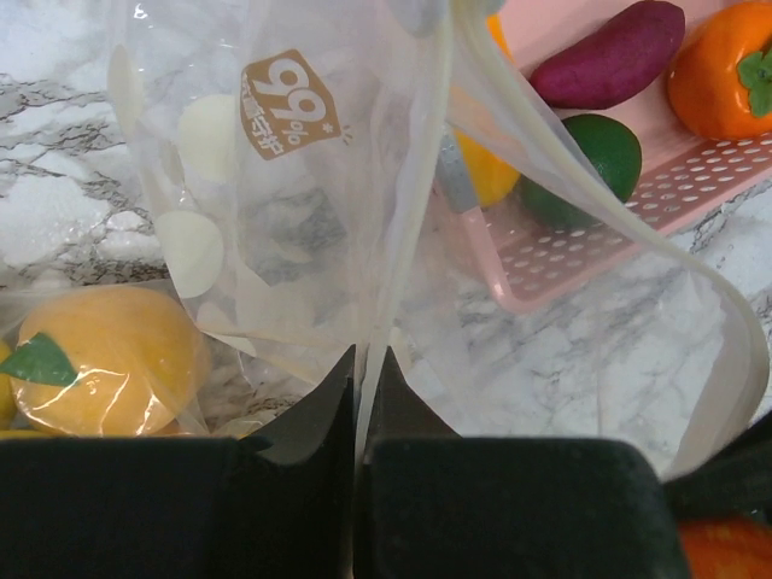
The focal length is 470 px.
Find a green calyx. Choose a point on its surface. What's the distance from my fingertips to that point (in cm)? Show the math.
Where the fingertips would meet: at (367, 354), depth ≈ 14.9 cm
Green calyx: at (754, 69), depth ≈ 28.9 cm
Forward = object depth - fingertip depth = 28.9 - 14.9 = 14.0 cm
Right of the fingertips ≈ 23.2 cm
Down from the fingertips ≈ -15.8 cm
Total distance = sqrt(forward^2 + right^2 + down^2) = sqrt(14.0^2 + 23.2^2 + (-15.8)^2) = 31.4 cm
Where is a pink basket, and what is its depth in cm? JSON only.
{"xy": [528, 264], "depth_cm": 28.5}
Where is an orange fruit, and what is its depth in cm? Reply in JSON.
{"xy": [138, 355], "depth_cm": 20.8}
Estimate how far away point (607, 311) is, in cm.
37.3
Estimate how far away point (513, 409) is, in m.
0.365
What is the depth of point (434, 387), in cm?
34.0
